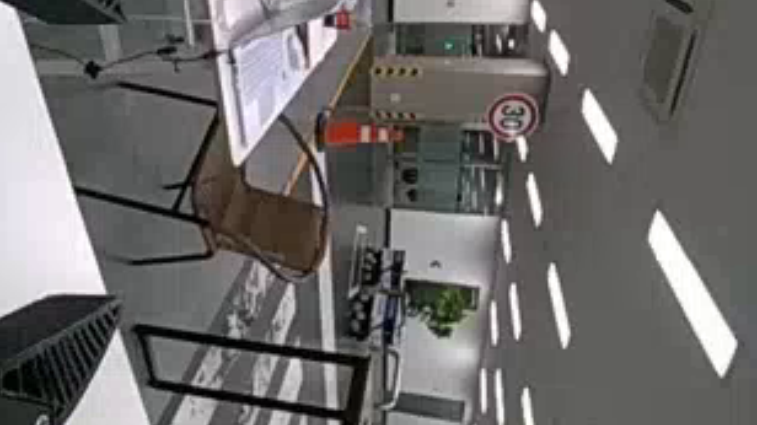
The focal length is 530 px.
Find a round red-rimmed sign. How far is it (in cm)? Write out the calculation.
Pixel: (512, 119)
Endpoints: (491, 123), (537, 108)
Apparent span = √((537 - 491)² + (123 - 108)²) = 48 px
Actual span ≈ 42.8 cm
Distance = focal length × actual span / apparent span = 530 × 42.8 / 48 = 472.6 cm
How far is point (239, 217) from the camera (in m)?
2.019
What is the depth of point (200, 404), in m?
2.813
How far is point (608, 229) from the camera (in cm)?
487.5
